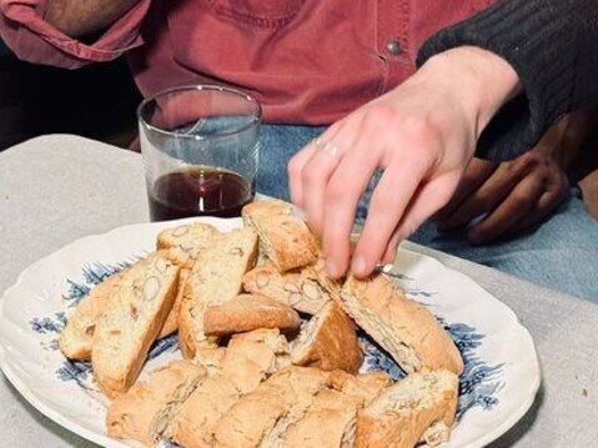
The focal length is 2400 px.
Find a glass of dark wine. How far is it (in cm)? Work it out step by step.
Pixel: (199, 151)
Edges: (190, 216), (209, 86)
Span in pixels = sqrt((209 - 190)^2 + (216 - 86)^2) = 131 px
Real span: about 7.8 cm
Distance from the camera = focal length * real span / span in pixels = 2400 * 7.8 / 131 = 142.9 cm
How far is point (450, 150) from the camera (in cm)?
131.5
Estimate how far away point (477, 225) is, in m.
1.718
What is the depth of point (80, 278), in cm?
133.6
